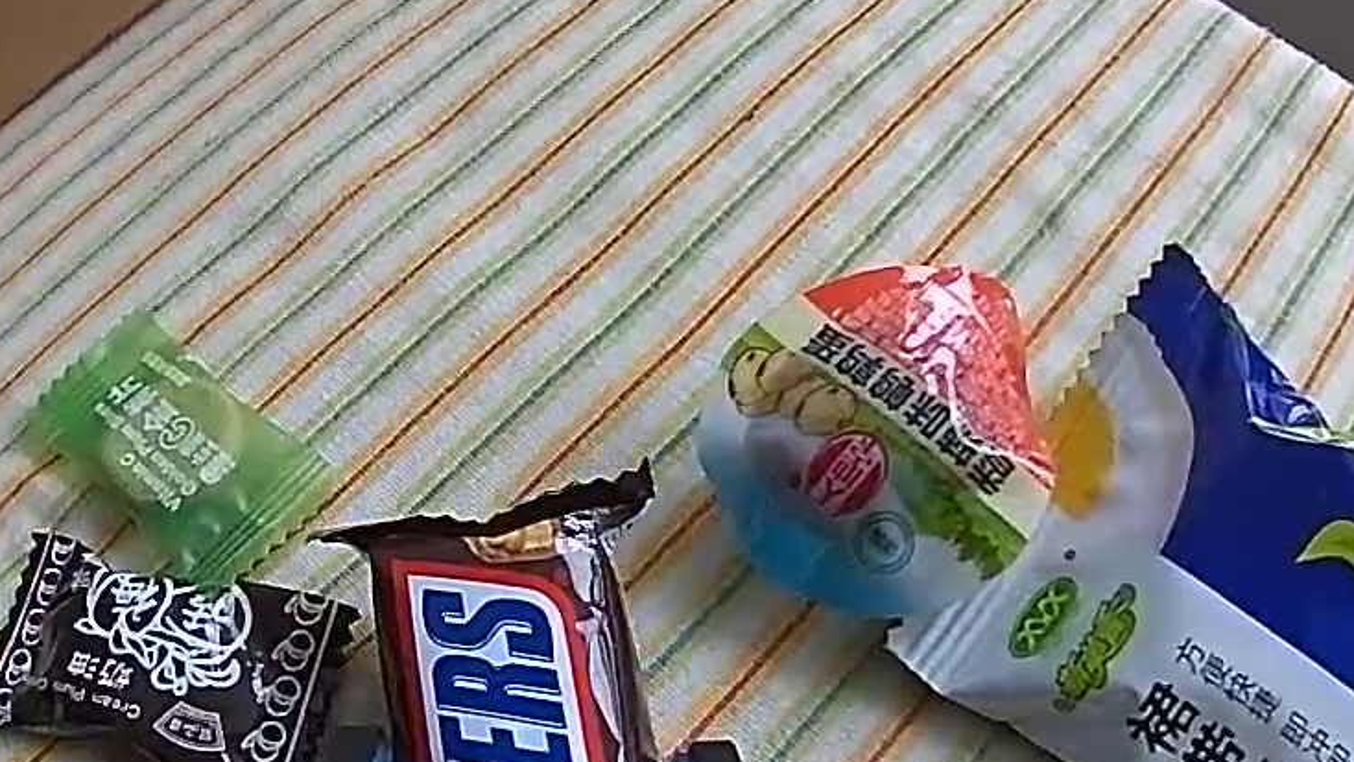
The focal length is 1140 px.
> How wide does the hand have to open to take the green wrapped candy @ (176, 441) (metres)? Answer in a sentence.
In reality, the green wrapped candy @ (176, 441) is 0.023 m wide.
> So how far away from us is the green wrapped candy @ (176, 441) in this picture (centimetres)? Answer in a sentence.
Relative to the camera, the green wrapped candy @ (176, 441) sits at a depth of 15.2 cm.
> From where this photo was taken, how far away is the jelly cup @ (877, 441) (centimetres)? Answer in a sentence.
The jelly cup @ (877, 441) is at a depth of 12.3 cm.
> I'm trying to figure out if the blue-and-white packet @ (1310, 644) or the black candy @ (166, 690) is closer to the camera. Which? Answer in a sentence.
Weighing the blue-and-white packet @ (1310, 644) against the black candy @ (166, 690) for camera distance, the nearer is the blue-and-white packet.
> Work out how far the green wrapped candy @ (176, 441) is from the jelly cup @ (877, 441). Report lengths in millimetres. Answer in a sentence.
The green wrapped candy @ (176, 441) and the jelly cup @ (877, 441) are 92 mm apart.
